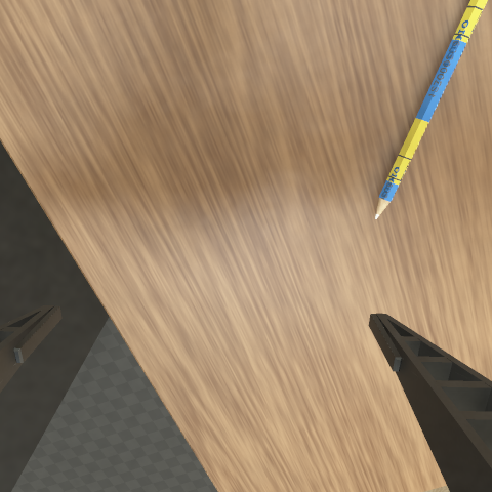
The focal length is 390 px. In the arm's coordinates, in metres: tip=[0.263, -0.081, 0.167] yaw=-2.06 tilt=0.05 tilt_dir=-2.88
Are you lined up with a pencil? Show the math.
Pencil: pixel (431, 101)
Going straight down, the gripper lands at: (224, 228)
Error right in the image ≈ 0.095 m
Error up in the image ≈ 0.066 m
Image right, in the arm's axes = (cos(yaw), sin(yaw)) = (cos(-2.06), sin(-2.06)) = (-0.470, -0.883)
Image up, in the arm's axes = (-sin(yaw), cos(yaw)) = (0.883, -0.470)
Move = error right × image right + error up × image up = 0.095 × (-0.470, -0.883) + 0.066 × (0.883, -0.470) = (0.014, -0.115) m
New position = tip + move = (0.263, -0.081) + (0.014, -0.115) = (0.277, -0.196) m
Distance to move = √(0.014² + (-0.115)²) = 0.116 m
Lined up (within 0.02 m)? 0.116 ≥ 0.02, so no
